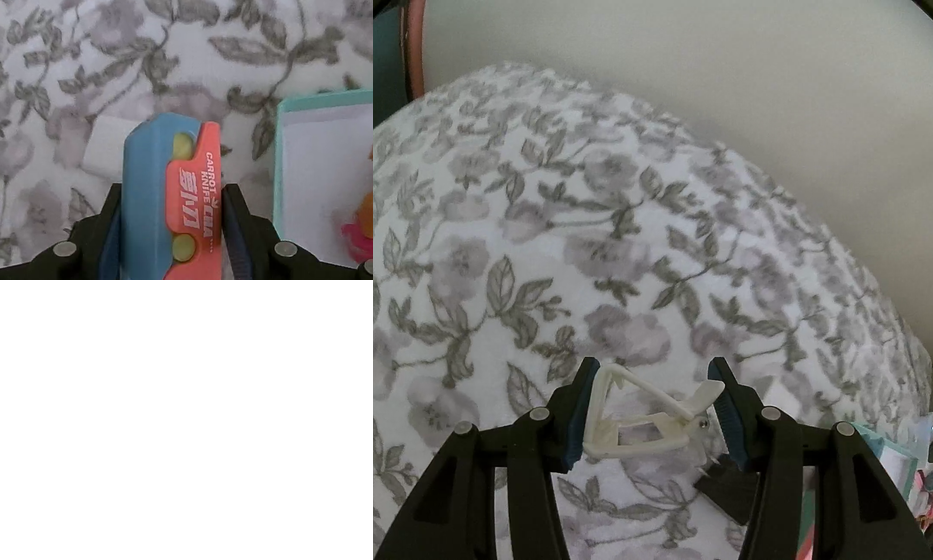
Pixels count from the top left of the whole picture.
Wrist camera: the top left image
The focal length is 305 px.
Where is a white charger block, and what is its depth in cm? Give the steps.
Position in the image: (107, 151)
Edge pixels: (99, 176), (119, 117)
Size in pixels = √((119 − 99)² + (176 − 117)²) = 62 px
True size ≈ 4.1 cm
Depth = focal length × true size / size in pixels = 305 × 4.1 / 62 = 20.2 cm
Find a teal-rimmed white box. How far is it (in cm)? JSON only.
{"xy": [279, 158], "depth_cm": 14.7}
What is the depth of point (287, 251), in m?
0.07
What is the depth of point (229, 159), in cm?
18.7
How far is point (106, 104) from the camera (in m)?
0.24
